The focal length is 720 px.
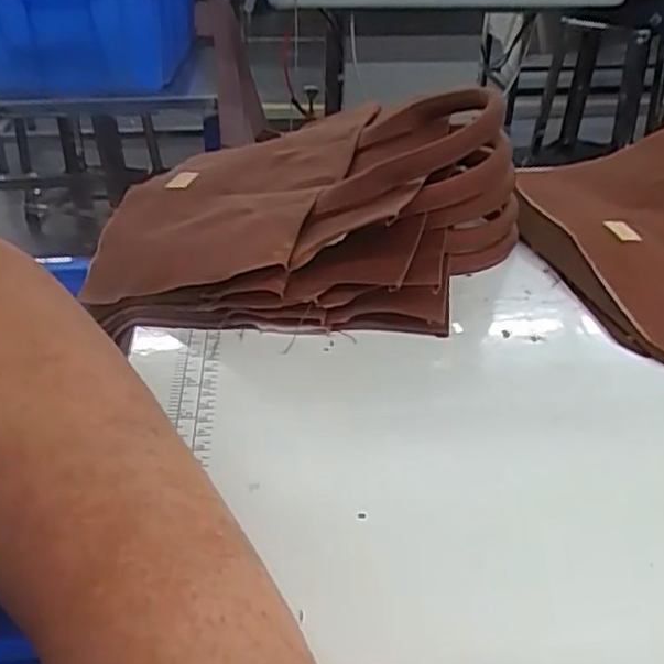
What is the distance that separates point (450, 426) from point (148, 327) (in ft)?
0.592

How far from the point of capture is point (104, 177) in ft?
7.317

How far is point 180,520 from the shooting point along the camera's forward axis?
0.220m

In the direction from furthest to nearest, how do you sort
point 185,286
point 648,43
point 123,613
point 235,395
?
point 648,43
point 185,286
point 235,395
point 123,613

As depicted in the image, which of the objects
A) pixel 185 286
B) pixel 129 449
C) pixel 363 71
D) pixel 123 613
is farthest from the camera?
pixel 363 71

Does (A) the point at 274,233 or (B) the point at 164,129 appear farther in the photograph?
(B) the point at 164,129

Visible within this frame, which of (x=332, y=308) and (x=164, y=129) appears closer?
(x=332, y=308)

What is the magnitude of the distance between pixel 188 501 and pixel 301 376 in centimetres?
15.4

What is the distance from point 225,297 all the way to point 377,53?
1.457 meters

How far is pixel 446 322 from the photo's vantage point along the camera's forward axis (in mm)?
391

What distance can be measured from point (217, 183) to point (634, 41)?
2.288 metres

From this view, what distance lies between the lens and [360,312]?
0.394 m

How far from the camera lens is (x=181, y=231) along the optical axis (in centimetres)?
45.2

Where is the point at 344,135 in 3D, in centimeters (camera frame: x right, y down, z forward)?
(0.9, -14.1, 51.5)

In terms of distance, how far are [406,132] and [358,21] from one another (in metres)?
1.171

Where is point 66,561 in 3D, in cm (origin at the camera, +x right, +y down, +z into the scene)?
(-7.8, 6.7, 20.9)

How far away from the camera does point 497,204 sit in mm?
453

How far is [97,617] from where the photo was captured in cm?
19.5

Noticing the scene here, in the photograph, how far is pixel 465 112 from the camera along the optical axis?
1.615 feet

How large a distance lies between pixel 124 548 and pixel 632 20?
251.4 centimetres

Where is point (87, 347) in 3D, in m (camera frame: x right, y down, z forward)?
(-0.093, 0.006, 0.272)

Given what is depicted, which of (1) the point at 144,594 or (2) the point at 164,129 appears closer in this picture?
(1) the point at 144,594

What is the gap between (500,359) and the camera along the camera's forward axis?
387 mm
